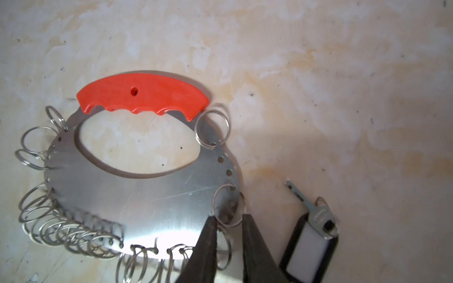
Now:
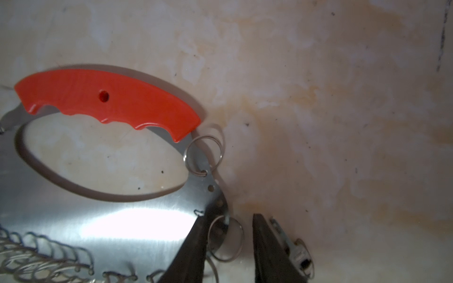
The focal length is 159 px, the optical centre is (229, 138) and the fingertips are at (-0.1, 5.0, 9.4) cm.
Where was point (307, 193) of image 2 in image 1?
[321, 151]
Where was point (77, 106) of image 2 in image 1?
[116, 102]
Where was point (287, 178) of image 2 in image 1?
[297, 139]
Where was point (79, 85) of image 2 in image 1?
[118, 85]
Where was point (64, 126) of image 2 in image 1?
[107, 121]
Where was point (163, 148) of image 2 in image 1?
[181, 127]
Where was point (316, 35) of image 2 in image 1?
[306, 6]
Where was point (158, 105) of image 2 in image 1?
[174, 91]
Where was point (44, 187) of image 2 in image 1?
[92, 172]
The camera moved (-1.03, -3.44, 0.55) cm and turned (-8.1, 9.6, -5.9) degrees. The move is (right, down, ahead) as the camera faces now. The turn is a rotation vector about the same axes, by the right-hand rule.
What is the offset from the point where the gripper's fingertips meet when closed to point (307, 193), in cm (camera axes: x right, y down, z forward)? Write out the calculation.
In image 1: (321, 151)
Lens distortion: small
With the camera's turn undone = (321, 151) rotated by (8.1, -9.6, 5.9) degrees = (287, 136)
Disparity in y = 136 − 193 = -57 px
Pixels from centre = 136 − 138 = -2 px
Depth = (focal length × move down − pixels from centre × move ahead) ÷ disparity = (159 × (-3.44) − (-2) × 0.55) ÷ (-57) = (-546.96 − (-1.1)) ÷ (-57) = -545.86 ÷ (-57) = 9.6 cm
Right of the camera ≈ 4.8 cm
Down from the camera ≈ 3.1 cm
Offset = (right, down, depth) − fingertips = (4.8, 3.1, 9.6) − (-0.1, 5.0, 9.4) = (4.9, -1.9, 0.2) cm
Between the fingers? maybe
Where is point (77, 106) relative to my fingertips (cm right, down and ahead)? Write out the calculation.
In image 1: (116, 102)
Lens distortion: small
With the camera's turn undone = (116, 102) rotated by (8.1, -9.6, 5.9) degrees = (69, 54)
Disparity in y = 54 − 106 = -52 px
Pixels from centre = 54 − 138 = -84 px
Depth = (focal length × move down − pixels from centre × move ahead) ÷ disparity = (159 × (-3.44) − (-84) × 0.55) ÷ (-52) = (-546.96 − (-46.2)) ÷ (-52) = -500.76 ÷ (-52) = 9.6 cm
Right of the camera = (x − centre x) × depth ÷ focal length = (77 − 229) × 9.6 ÷ 159 = -9.2 cm
Down from the camera = (y − centre y) × depth ÷ focal length = (106 − 138) × 9.6 ÷ 159 = -1.9 cm
Offset = (right, down, depth) − fingertips = (-9.2, -1.9, 9.6) − (-0.1, 5.0, 9.4) = (-9.1, -6.9, 0.2) cm
Between the fingers? no
